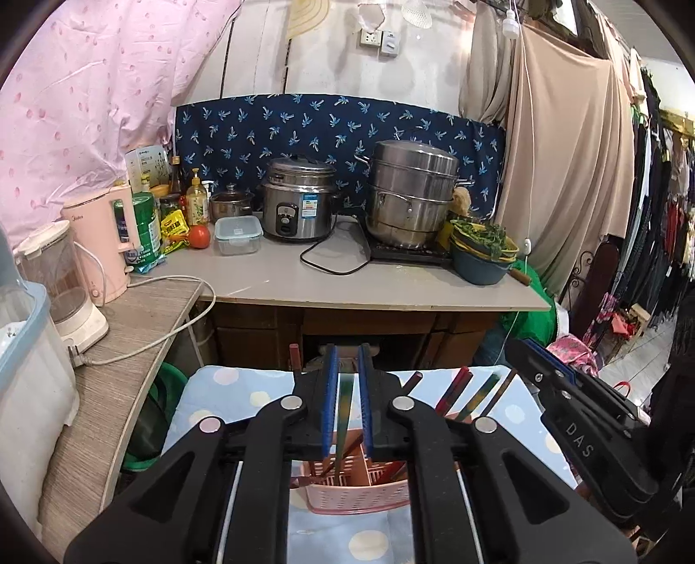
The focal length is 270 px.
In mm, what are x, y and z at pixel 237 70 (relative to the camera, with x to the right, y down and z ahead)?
(-480, -916, 811)

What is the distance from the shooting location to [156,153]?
776 millimetres

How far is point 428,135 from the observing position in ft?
3.15

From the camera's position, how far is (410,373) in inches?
19.29

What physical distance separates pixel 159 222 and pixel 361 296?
730 millimetres

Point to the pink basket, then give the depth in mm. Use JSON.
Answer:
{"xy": [356, 494], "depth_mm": 199}

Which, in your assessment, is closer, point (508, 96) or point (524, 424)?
point (524, 424)

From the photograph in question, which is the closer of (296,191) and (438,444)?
(438,444)

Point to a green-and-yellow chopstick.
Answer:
[343, 417]

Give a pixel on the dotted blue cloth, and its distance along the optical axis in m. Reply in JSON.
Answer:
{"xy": [226, 390], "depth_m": 0.404}

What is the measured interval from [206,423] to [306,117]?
42.26 inches

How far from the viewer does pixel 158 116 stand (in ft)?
2.19

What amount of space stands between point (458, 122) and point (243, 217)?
962 mm

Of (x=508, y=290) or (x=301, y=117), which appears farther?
(x=301, y=117)

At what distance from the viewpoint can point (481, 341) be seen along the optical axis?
3.460ft

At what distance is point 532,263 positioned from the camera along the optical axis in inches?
46.95

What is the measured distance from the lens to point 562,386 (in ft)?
0.34

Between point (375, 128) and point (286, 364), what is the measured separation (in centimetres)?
95.7

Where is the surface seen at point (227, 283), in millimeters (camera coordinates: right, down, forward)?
(-301, 7, 619)

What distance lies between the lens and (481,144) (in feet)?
3.10
